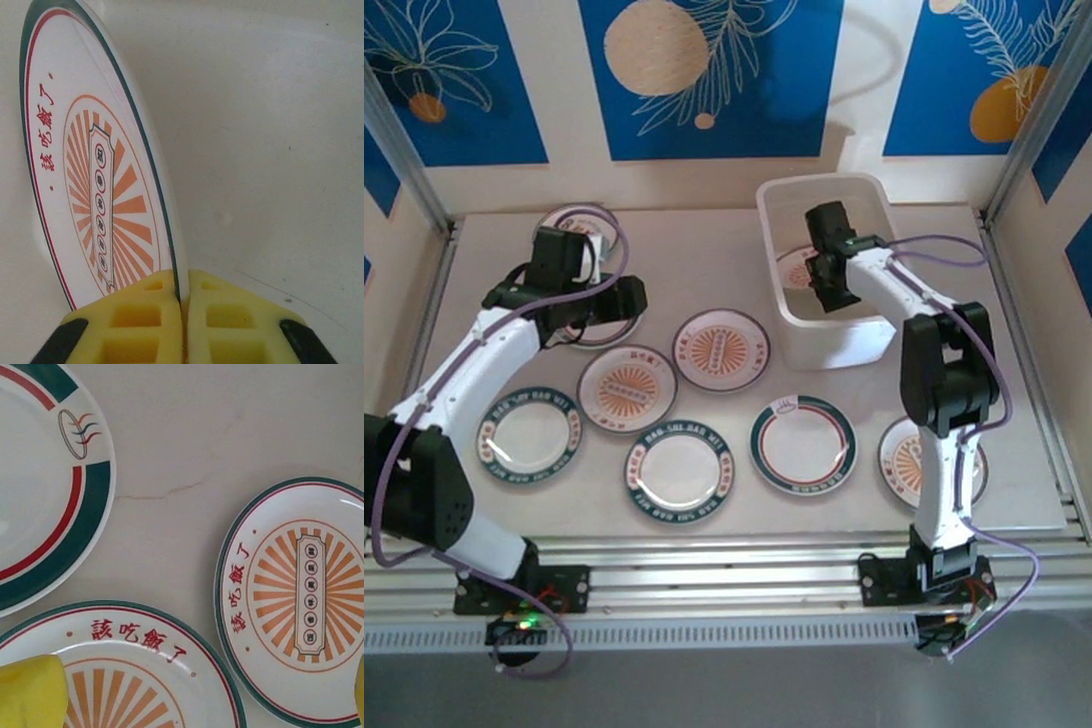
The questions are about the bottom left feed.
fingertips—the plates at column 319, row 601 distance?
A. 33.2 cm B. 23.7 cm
B
